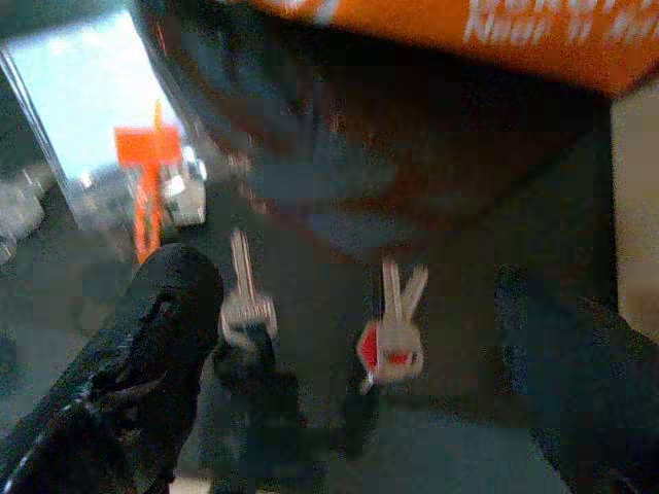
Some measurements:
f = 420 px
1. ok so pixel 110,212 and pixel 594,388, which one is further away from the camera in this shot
Pixel 110,212.
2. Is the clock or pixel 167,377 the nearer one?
I don't see any clock in this image.
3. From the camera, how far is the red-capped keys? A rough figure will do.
Approximately 18 cm.
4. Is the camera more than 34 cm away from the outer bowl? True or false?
I can't see the outer bowl here.
